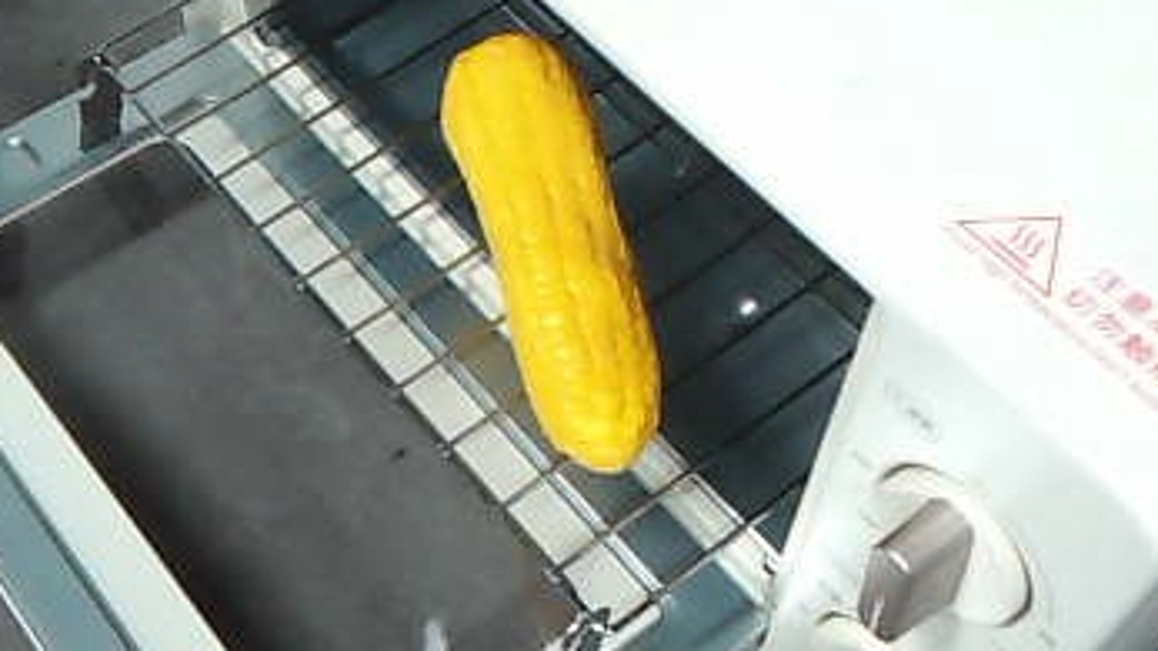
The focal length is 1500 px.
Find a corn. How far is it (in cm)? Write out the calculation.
Location: (555, 255)
Endpoints: (497, 273), (625, 232)
Apparent size = √((625 − 497)² + (273 − 232)²) = 134 px
Real size ≈ 3.5 cm
Distance from the camera = focal length × real size / apparent size = 1500 × 3.5 / 134 = 39.2 cm
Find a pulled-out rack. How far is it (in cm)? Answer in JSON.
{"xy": [375, 278], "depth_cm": 51.1}
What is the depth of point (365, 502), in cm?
47.6
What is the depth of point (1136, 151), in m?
0.274
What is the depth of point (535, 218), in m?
0.392
